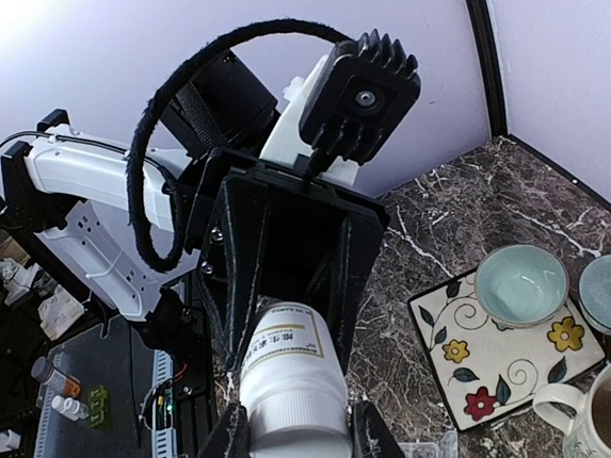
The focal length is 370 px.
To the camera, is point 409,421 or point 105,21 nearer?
point 409,421

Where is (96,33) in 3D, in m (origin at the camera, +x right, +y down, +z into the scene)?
(-0.335, -0.317, 0.465)

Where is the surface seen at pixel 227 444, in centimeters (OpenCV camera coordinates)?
(-1.7, 4.8, 7.0)

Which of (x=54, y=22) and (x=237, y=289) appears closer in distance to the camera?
(x=237, y=289)

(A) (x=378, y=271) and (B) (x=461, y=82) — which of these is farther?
(B) (x=461, y=82)

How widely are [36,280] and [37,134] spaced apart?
41.26 inches

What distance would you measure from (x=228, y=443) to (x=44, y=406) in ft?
2.916

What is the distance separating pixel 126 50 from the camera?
497 mm

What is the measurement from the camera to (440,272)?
1.734 feet

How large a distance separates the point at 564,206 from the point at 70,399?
957 millimetres

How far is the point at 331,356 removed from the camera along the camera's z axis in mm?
109

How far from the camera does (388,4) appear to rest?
551 millimetres

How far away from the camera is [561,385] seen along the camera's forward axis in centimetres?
24.2

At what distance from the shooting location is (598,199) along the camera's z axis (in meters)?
0.482

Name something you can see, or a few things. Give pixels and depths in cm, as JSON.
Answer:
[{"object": "white cap", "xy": [296, 438], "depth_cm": 7.9}]

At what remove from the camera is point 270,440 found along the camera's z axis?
79 mm

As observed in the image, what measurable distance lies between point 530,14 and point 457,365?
56.8 centimetres

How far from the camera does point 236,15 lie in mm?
513
